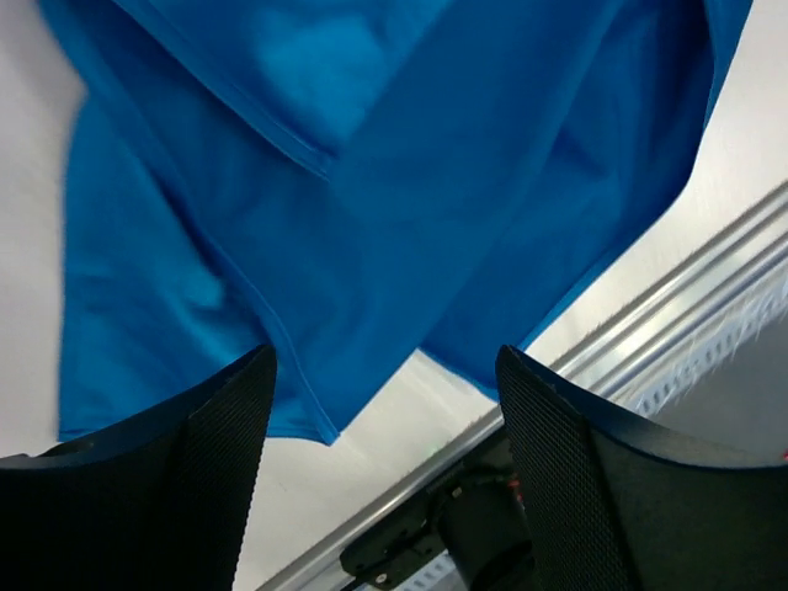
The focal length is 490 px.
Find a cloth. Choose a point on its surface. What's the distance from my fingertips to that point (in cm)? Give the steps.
Where the fingertips would meet: pixel (384, 357), depth ~ 14.9 cm
Cloth: pixel (346, 184), depth ~ 22.0 cm
Forward = object depth - fingertip depth = 22.0 - 14.9 = 7.1 cm
Right of the fingertips ~ -1.9 cm
Down from the fingertips ~ -7.0 cm
Distance = sqrt(forward**2 + right**2 + down**2) = sqrt(7.1**2 + (-1.9)**2 + (-7.0)**2) = 10.1 cm
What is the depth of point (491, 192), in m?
0.248
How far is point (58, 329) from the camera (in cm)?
20.3
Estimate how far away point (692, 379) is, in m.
0.411
